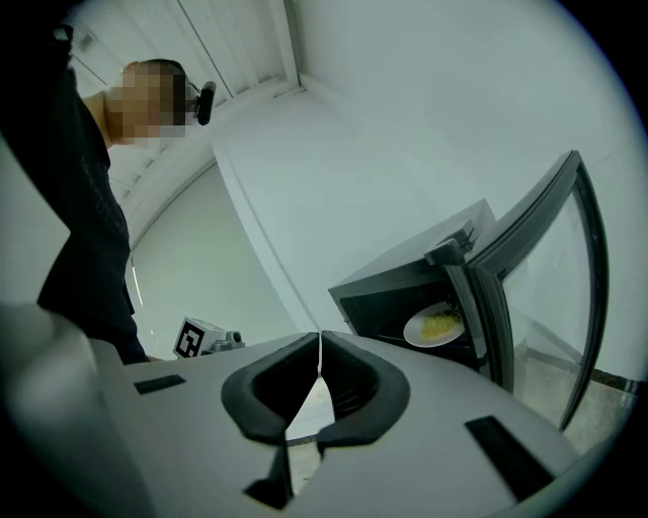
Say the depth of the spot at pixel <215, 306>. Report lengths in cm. Depth: 101.1 cm.
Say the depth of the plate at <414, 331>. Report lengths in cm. Depth: 28.7 cm.
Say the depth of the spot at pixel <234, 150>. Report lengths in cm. Depth: 98.4 cm.
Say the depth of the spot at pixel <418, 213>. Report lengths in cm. Depth: 81.9 cm.
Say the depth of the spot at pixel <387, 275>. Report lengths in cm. Depth: 23.5 cm.
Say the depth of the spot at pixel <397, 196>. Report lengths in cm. Depth: 84.2 cm.
